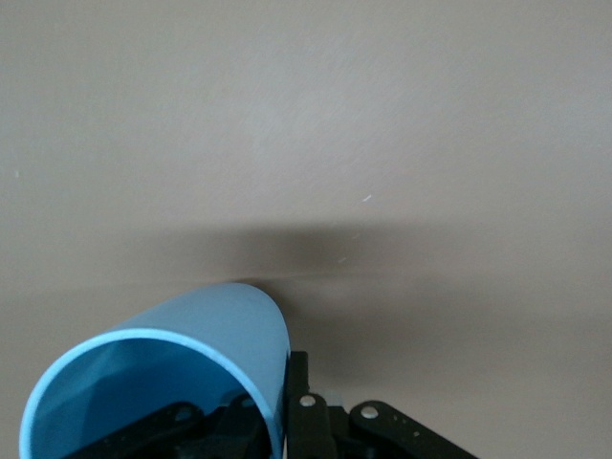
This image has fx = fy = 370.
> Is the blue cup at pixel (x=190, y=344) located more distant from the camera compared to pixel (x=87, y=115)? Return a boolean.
false
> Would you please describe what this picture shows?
A black gripper holds a light blue cup by its wall, with the cup lying on its side against a plain greyish-beige surface.
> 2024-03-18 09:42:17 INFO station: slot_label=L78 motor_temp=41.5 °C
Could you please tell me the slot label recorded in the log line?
L78
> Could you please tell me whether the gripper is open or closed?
Closed on the cup's wall
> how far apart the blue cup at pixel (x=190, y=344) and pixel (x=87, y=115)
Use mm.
145
